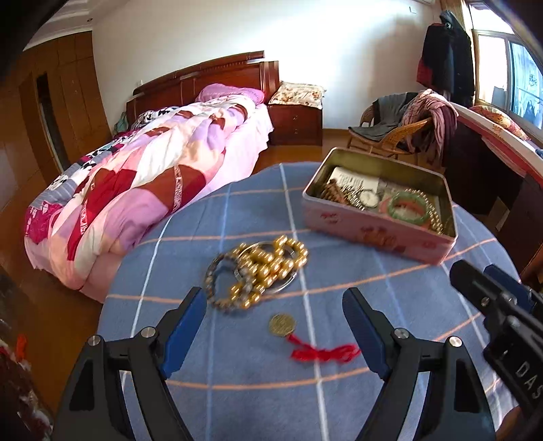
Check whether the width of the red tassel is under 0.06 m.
yep
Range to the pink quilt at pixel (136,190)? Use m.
0.478 m
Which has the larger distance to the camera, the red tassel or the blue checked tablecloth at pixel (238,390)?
the red tassel
